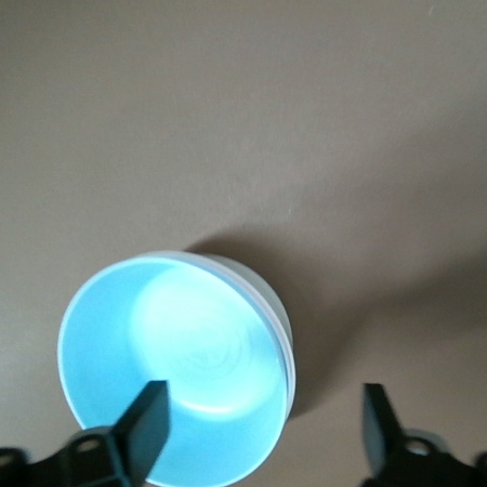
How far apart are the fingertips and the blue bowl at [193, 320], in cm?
9 centimeters
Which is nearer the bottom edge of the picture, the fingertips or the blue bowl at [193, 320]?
the fingertips
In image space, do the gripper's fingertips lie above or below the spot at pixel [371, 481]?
above
